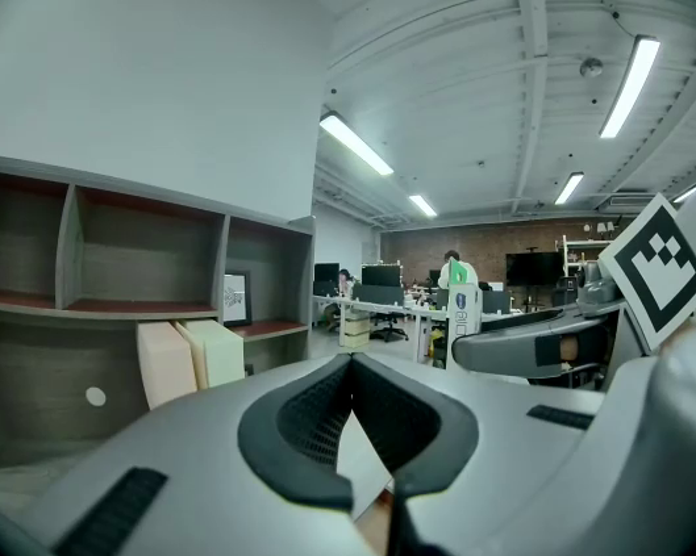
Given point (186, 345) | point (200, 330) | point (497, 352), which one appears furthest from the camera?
point (200, 330)

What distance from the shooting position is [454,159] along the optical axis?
2.368 metres

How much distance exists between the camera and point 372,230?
527.9 centimetres

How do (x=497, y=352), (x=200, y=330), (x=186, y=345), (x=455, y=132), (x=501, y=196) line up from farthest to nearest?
(x=501, y=196), (x=455, y=132), (x=200, y=330), (x=186, y=345), (x=497, y=352)

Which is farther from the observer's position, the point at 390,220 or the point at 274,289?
the point at 390,220

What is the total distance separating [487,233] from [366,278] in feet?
11.237

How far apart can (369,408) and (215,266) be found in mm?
426

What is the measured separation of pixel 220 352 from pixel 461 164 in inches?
135.20

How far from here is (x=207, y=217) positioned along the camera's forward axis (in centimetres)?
37.6

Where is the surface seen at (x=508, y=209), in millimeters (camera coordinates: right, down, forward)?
(3752, -1518, 3705)

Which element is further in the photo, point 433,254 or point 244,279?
point 433,254

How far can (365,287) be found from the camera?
282.9 cm

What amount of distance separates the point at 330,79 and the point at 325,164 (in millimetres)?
1369

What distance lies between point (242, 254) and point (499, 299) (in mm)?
2348

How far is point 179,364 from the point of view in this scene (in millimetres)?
220

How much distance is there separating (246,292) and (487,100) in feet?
8.207

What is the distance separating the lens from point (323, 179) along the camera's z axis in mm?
3187

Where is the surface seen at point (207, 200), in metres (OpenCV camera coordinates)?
(-0.364, -0.194, 0.422)

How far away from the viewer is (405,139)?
6.865 ft

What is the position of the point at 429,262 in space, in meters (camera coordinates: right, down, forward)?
(2.051, -0.377, 4.766)

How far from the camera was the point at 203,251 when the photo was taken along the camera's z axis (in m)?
0.428

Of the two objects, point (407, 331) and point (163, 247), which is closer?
point (163, 247)

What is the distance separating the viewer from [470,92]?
120.3cm
